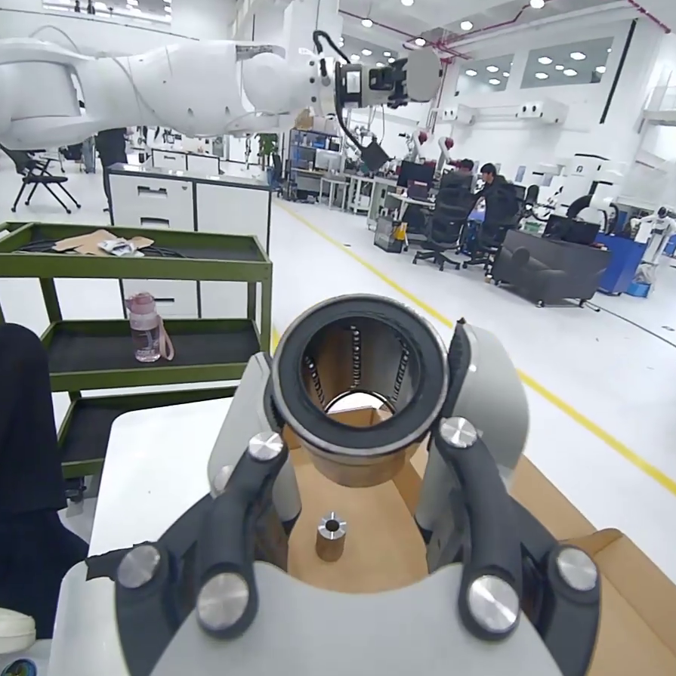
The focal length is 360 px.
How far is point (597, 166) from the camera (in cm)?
324.6
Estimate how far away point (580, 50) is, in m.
5.330
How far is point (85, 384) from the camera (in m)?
0.941
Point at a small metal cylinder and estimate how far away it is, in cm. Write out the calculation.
Position in the image: (331, 533)
Opposite edges: (327, 561), (334, 512)
Size in pixels = sqrt((334 - 327)^2 + (561 - 512)^2) = 49 px
Actual size ≈ 6.3 cm
Distance = focal length * actual size / size in pixels = 360 * 6.3 / 49 = 46.3 cm
